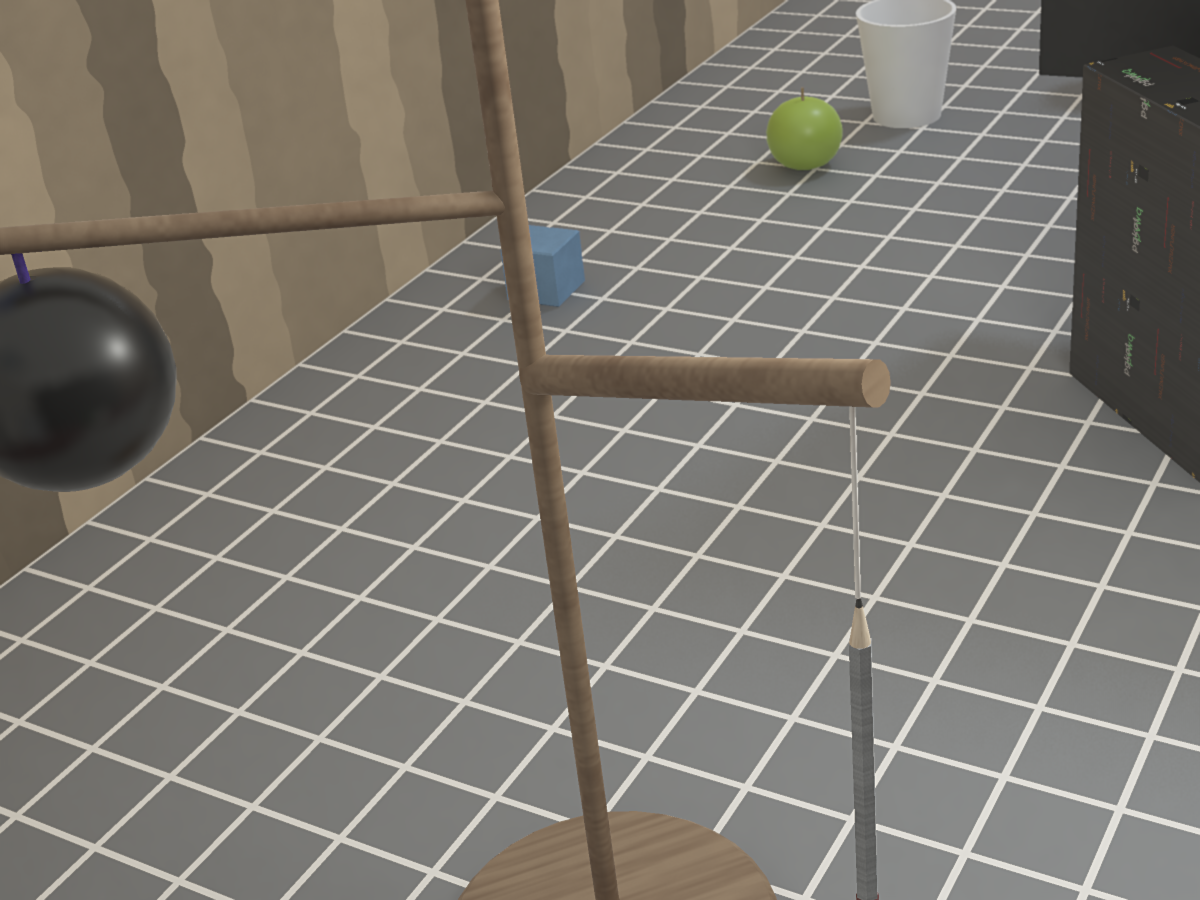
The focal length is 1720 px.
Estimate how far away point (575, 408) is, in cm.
108.8
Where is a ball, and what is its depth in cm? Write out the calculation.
Location: (79, 380)
Edge pixels: (87, 271), (87, 488)
Size in pixels = 488 − 271 = 217 px
True size ≈ 6.3 cm
Distance from the camera = focal length × true size / size in pixels = 1720 × 6.3 / 217 = 49.9 cm
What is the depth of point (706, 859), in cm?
72.4
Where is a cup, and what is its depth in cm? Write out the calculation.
Location: (906, 58)
Edge pixels: (864, 64), (947, 64)
Size in pixels = 947 − 864 = 83 px
True size ≈ 6.7 cm
Distance from the camera = focal length × true size / size in pixels = 1720 × 6.7 / 83 = 138.8 cm
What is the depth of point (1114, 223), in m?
0.967
